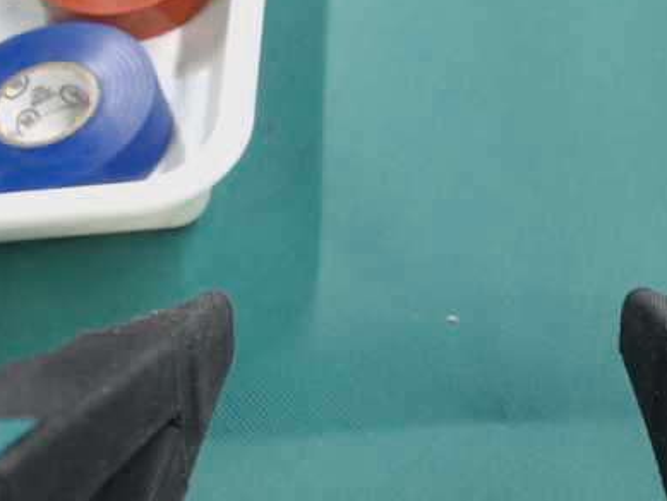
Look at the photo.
Relative to the camera, point (270, 280) sits at a depth of 13.1 in.
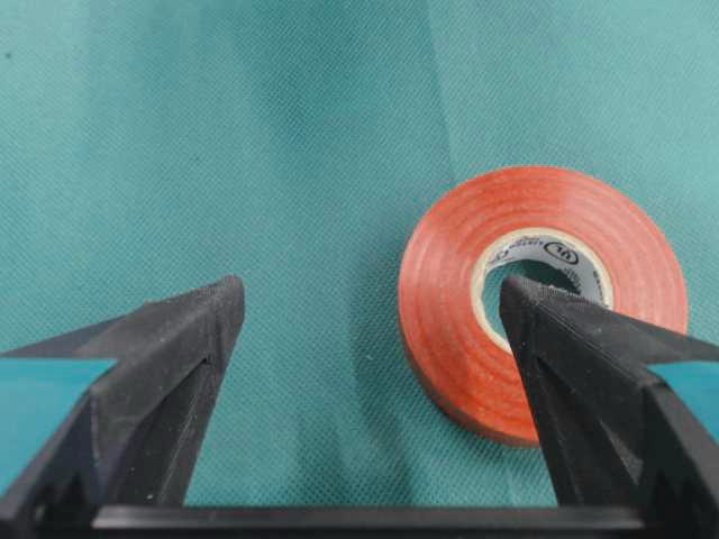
Relative to the camera, point (283, 80) sits at a depth of 8.9 in.
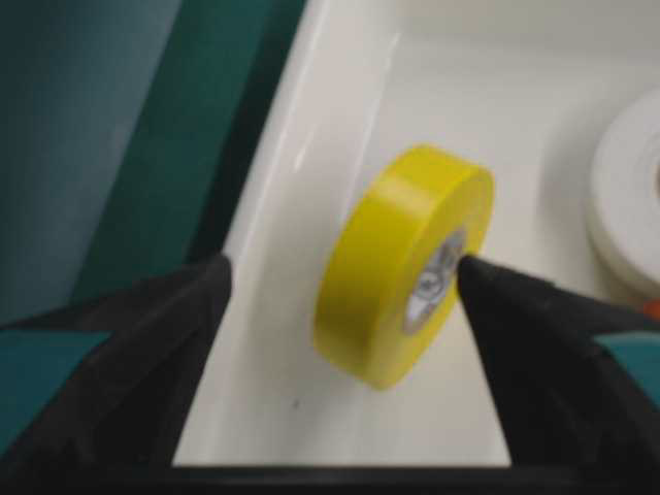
Relative to the camera, point (91, 106) sits at a depth of 11.2 in.
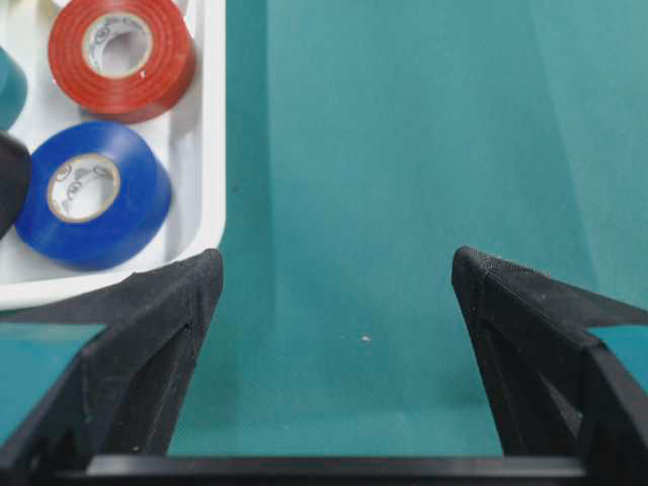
Relative to the camera, point (416, 32) sits at a depth of 13.6 in.
